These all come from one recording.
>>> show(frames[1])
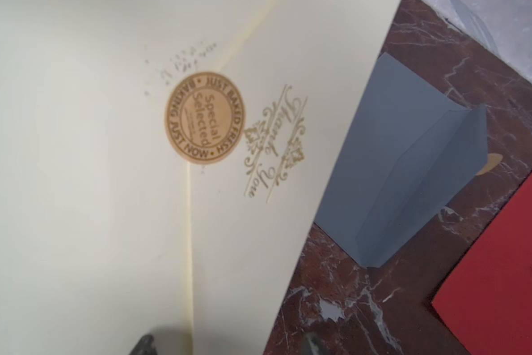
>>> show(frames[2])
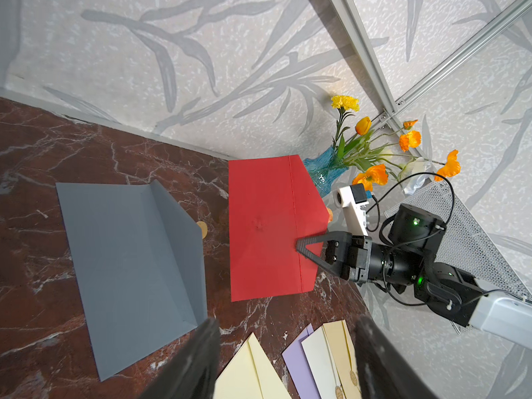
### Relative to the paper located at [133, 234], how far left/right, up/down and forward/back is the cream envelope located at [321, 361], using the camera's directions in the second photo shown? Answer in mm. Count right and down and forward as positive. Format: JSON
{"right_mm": 281, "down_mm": 256, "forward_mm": 135}

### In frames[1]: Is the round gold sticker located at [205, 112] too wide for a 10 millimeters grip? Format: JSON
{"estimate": true}

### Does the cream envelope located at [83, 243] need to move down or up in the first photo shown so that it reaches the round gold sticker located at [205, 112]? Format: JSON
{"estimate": "up"}

